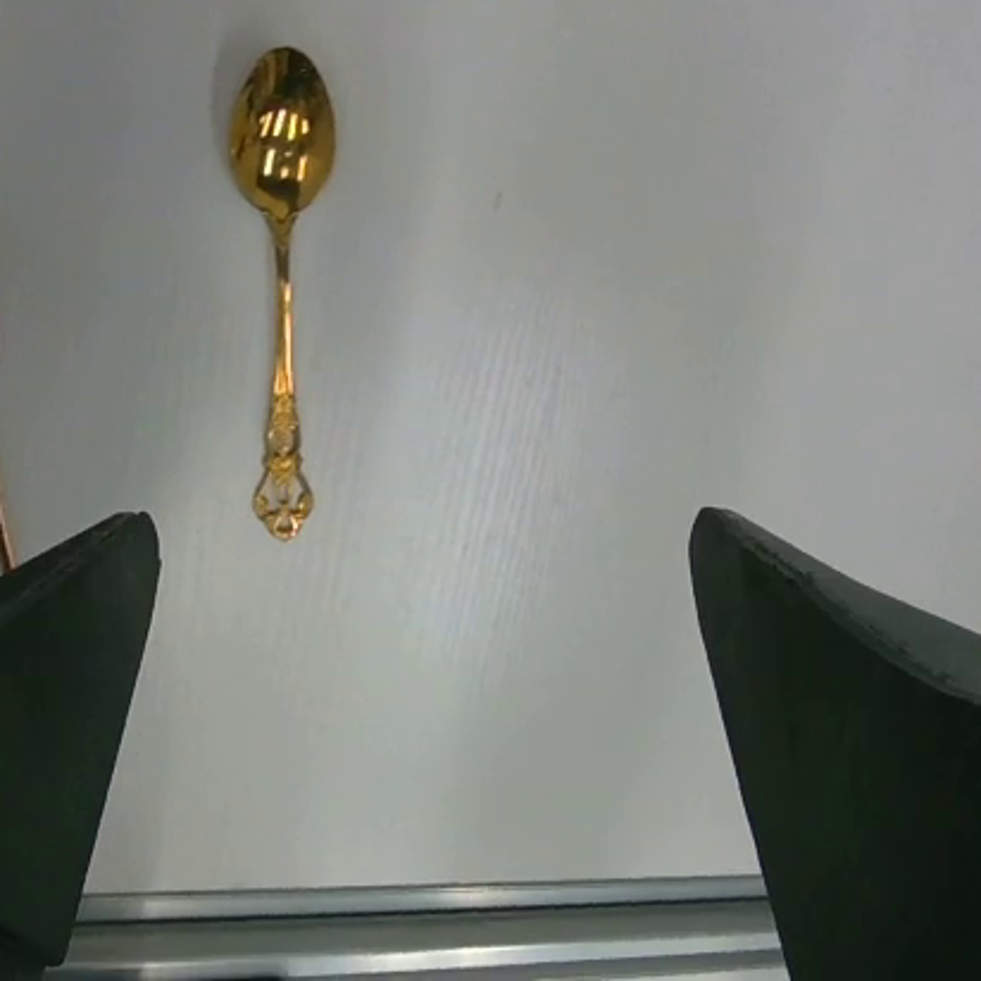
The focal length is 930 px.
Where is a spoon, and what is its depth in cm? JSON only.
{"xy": [284, 113], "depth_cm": 28.7}
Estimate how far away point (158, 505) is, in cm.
32.0
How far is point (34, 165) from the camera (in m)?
0.289
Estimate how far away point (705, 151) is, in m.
0.352
